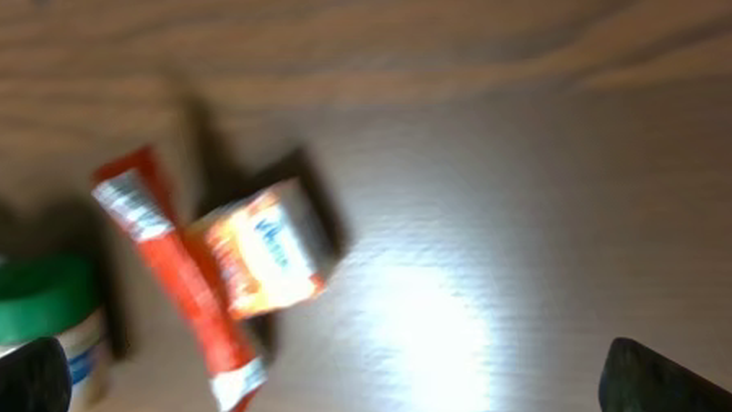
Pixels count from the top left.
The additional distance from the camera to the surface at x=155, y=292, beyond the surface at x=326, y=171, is 5.5 cm.
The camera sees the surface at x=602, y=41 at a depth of 20.2 cm.
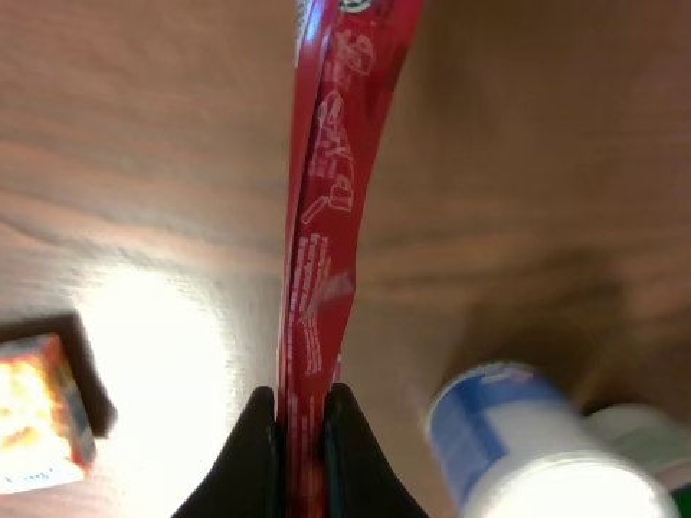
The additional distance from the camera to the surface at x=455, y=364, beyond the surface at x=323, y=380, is 18.2 cm.
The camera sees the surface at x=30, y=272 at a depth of 22.2 cm.
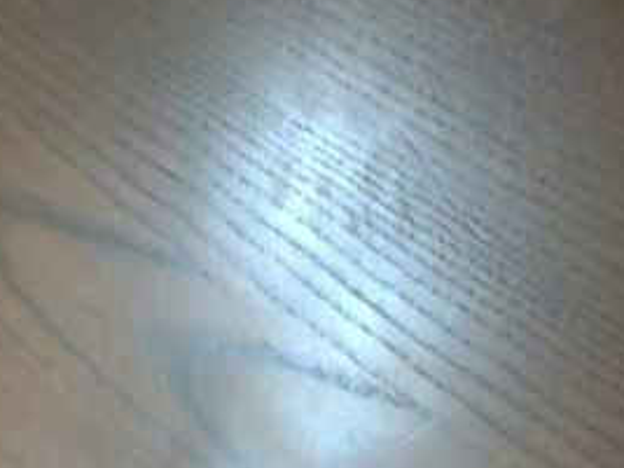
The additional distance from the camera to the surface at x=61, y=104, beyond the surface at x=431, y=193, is 3.6 cm.
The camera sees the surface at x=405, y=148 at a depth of 21.5 cm.
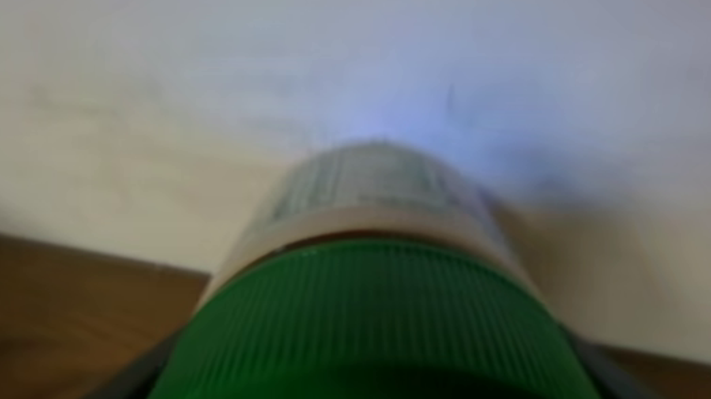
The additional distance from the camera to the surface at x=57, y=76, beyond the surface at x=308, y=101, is 2.9 cm.
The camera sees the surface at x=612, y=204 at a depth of 18.6 cm.
